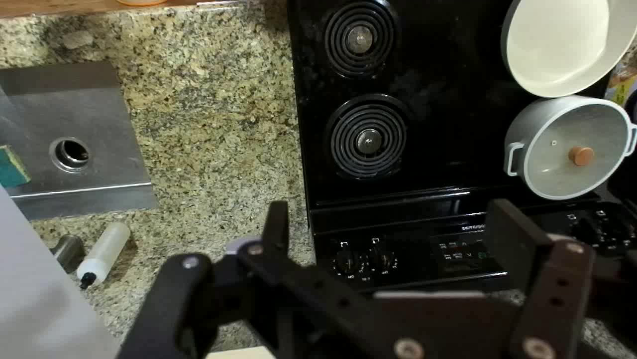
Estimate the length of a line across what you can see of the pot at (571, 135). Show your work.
Actual span ≈ 24.5 cm
Opposite edges: (570, 95), (570, 198)
Apparent span = 198 - 95 = 103 px
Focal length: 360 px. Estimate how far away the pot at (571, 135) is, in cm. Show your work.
Distance from the camera = focal length * actual span / apparent span = 360 * 24.5 / 103 = 85.6 cm
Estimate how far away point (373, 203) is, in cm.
97.5
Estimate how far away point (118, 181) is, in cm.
110.8
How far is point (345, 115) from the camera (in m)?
0.862
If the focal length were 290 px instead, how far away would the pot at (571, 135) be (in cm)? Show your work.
Distance from the camera = focal length * actual span / apparent span = 290 * 24.5 / 103 = 69.0 cm
